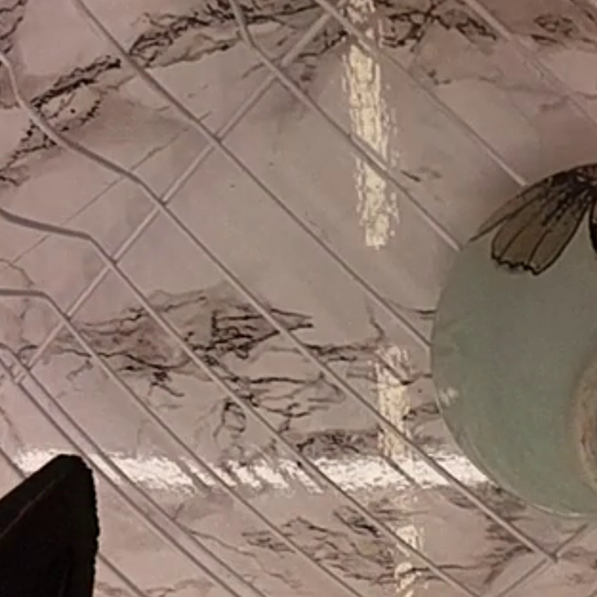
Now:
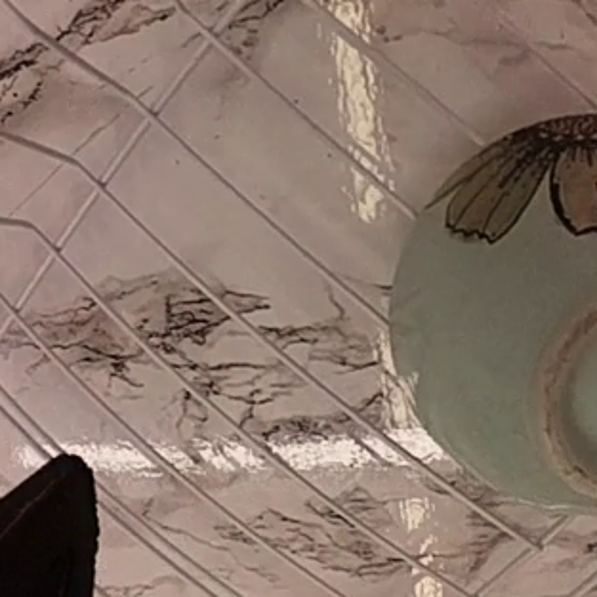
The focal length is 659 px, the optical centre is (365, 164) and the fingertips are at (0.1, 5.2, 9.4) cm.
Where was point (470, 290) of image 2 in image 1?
[513, 316]
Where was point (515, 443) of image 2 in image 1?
[549, 454]
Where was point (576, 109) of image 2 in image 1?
out of view
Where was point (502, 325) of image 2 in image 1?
[544, 348]
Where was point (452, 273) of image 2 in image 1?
[497, 300]
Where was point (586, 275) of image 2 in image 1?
out of view
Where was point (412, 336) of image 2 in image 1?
[453, 357]
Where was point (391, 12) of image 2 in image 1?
[442, 57]
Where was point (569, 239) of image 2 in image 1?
out of view
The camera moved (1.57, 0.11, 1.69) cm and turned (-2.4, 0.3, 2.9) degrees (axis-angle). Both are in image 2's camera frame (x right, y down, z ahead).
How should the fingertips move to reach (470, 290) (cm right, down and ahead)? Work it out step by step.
Same point in image 1: (513, 316)
Lens distortion: too large to triangulate
Depth by eye ≈ 14.8 cm
Right of the camera = (x - centre x) × depth / focal length = (470 - 365) × 14.8 / 659 = 2.4 cm
Down from the camera = (y - centre y) × depth / focal length = (290 - 164) × 14.8 / 659 = 2.8 cm
From the fingertips = (right, down, depth) - fingertips = (2.4, 2.8, 14.8) - (0.1, 5.2, 9.4) = (2.3, -2.4, 5.4) cm
Between the fingers? no
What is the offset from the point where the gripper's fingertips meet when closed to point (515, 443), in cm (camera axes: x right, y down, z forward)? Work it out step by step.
Same point in image 1: (549, 454)
Lens distortion: too large to triangulate
Depth by eye ≈ 13.5 cm
Right of the camera ≈ 3.3 cm
Down from the camera ≈ 6.2 cm
From the fingertips = (right, down, depth) - fingertips = (3.3, 6.2, 13.5) - (0.1, 5.2, 9.4) = (3.2, 1.0, 4.1) cm
Between the fingers? no
